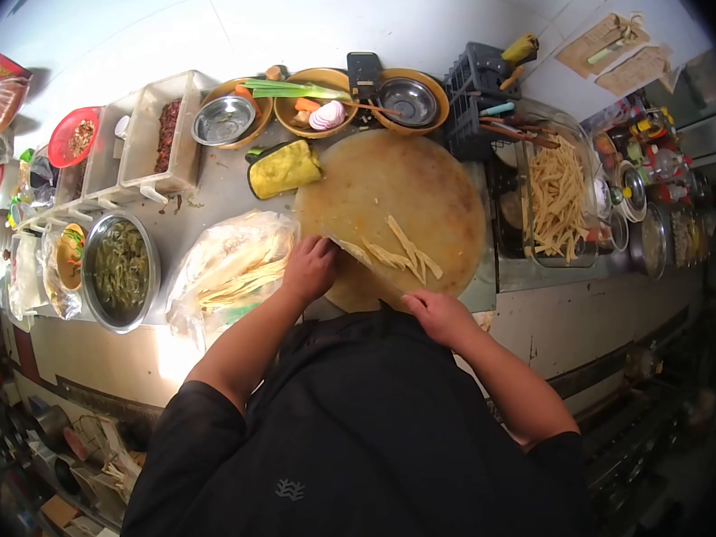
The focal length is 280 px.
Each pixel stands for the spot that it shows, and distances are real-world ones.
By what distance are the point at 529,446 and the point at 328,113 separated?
0.72 metres

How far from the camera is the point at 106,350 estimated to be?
49.16 inches

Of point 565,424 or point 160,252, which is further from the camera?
point 160,252

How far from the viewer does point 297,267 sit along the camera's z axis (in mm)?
500

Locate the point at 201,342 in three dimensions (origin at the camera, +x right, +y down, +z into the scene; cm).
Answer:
(-27.2, 13.0, 41.9)

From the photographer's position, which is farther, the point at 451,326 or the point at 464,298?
the point at 464,298

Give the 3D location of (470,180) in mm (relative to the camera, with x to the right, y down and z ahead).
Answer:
(270, -208, 605)

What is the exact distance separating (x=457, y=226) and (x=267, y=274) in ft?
1.40

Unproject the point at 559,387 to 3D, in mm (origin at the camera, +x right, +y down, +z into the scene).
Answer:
(1531, 897, 1553)

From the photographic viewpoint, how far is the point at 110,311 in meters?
0.48

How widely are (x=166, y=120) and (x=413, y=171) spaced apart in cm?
63.4

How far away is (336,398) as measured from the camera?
0.27 meters

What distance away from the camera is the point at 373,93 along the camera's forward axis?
528 mm

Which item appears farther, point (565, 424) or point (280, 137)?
point (280, 137)

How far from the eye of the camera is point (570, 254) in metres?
0.52

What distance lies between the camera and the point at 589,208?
50.6 centimetres

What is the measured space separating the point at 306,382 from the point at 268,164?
453 millimetres

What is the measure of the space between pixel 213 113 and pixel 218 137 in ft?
0.20

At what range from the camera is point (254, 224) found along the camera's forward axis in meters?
0.47

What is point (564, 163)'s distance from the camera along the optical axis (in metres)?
0.47

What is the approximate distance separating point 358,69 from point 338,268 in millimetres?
440
